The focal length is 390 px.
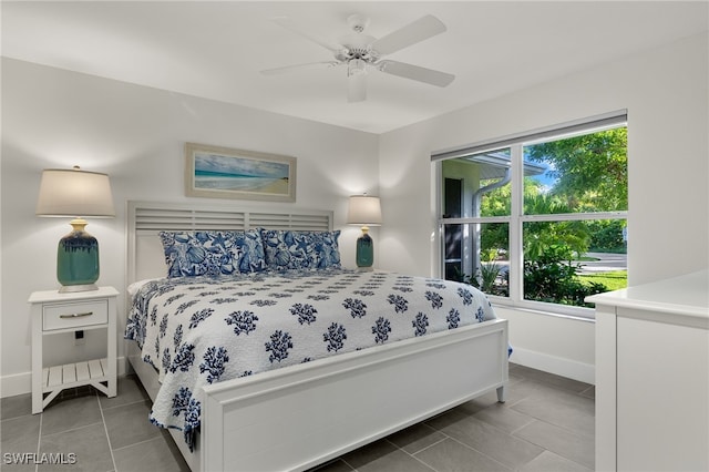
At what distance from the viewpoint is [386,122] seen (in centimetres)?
450

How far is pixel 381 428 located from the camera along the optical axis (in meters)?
2.01

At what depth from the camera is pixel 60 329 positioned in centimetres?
257

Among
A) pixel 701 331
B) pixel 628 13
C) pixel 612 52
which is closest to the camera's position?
pixel 701 331

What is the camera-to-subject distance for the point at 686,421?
964mm

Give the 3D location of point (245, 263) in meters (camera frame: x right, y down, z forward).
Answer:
(-0.90, 0.22, 3.24)

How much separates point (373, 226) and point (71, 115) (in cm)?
320

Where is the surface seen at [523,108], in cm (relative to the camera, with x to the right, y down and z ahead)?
(149, -113, 346)

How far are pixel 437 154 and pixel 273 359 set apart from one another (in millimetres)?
3211

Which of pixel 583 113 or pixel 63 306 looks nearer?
pixel 63 306

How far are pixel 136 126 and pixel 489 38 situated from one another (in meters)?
2.84

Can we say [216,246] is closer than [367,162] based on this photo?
Yes

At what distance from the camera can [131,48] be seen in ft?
8.84

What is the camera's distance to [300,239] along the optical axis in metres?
3.65

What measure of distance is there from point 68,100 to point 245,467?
302 cm

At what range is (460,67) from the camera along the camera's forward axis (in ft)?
9.81

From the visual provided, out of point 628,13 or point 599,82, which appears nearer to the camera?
point 628,13

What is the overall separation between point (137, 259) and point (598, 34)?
149 inches

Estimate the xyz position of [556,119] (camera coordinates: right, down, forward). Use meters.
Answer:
(1.67, -0.96, 3.23)

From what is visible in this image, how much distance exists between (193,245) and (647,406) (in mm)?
2923

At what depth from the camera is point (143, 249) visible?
3.31 metres

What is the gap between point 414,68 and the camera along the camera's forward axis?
2.33 metres

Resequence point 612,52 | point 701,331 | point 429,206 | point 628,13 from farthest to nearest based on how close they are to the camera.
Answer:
point 429,206 → point 612,52 → point 628,13 → point 701,331
